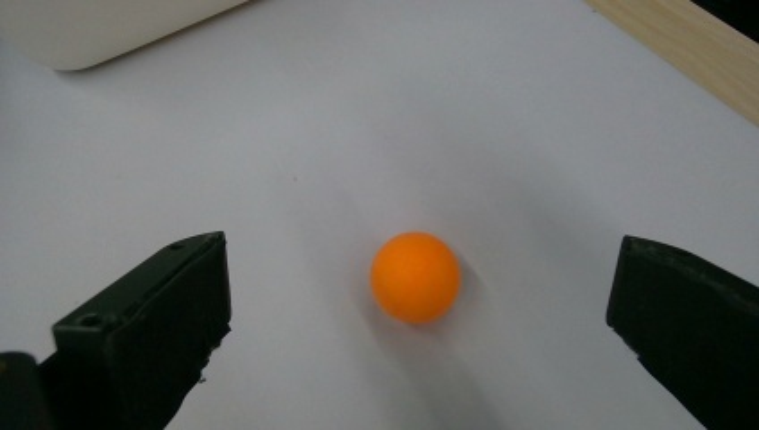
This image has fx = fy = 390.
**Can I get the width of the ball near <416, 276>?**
~1.5 inches

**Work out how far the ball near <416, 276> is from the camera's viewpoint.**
~6.2 inches

